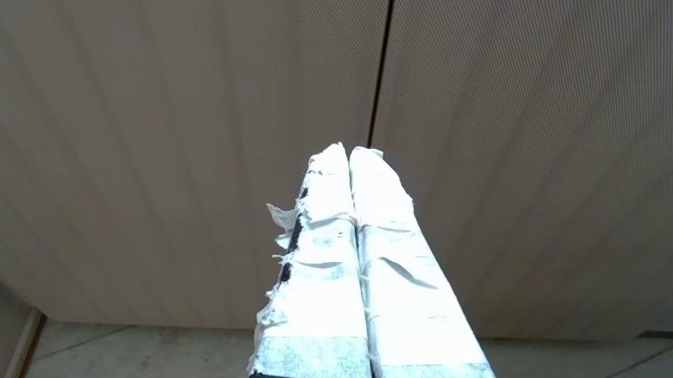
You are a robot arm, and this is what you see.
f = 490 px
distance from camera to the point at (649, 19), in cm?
29.0

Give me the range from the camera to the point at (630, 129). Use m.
0.365

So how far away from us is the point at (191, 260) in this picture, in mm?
528

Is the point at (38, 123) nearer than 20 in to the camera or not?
yep

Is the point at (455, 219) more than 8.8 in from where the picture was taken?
yep

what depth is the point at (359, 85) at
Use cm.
32.8

